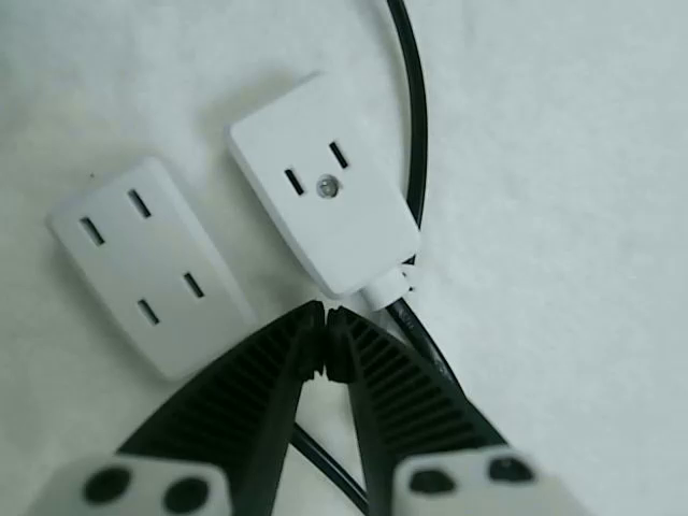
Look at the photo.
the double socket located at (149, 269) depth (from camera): 135 mm
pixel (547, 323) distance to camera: 156 mm
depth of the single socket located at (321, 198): 136 mm
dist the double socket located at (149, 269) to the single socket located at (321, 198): 52 mm
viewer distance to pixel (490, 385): 156 mm
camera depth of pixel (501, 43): 152 mm
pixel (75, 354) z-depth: 139 mm
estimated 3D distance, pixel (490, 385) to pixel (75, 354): 125 mm
